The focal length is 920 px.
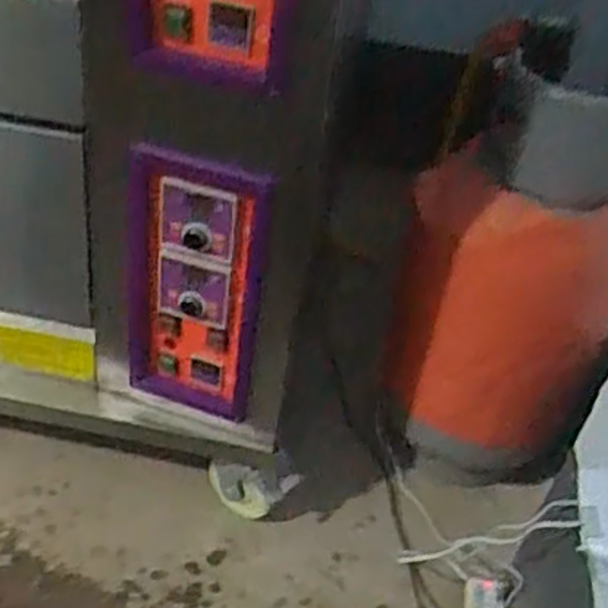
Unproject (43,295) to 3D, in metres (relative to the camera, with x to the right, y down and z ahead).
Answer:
(-0.369, -0.012, 1.276)

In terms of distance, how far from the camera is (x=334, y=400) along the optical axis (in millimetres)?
1493

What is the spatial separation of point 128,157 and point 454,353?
607 millimetres

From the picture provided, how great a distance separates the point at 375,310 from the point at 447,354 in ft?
0.45

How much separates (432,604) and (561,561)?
193mm

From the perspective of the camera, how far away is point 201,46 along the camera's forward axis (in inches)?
39.35

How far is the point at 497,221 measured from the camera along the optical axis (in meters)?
1.27

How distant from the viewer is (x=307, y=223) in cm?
142.9

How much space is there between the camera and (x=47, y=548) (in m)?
1.35

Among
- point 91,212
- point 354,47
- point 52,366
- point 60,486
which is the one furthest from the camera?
point 354,47

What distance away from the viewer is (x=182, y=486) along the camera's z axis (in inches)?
57.99

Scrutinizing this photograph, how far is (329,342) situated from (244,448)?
0.26 meters

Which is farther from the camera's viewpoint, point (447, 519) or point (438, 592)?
point (447, 519)

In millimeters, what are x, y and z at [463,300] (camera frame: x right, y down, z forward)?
(231, -4, 1364)

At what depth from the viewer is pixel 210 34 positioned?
99.7 centimetres

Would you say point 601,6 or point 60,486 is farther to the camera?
point 60,486

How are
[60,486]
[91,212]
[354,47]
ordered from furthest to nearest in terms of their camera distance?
1. [354,47]
2. [60,486]
3. [91,212]

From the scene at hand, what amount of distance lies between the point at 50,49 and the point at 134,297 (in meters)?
0.37

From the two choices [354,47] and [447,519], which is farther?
[354,47]

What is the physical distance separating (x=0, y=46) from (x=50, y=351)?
1.521ft

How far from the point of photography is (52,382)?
1.33 meters

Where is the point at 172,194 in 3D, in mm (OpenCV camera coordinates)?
(-158, -130, 1098)

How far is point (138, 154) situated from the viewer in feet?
3.54
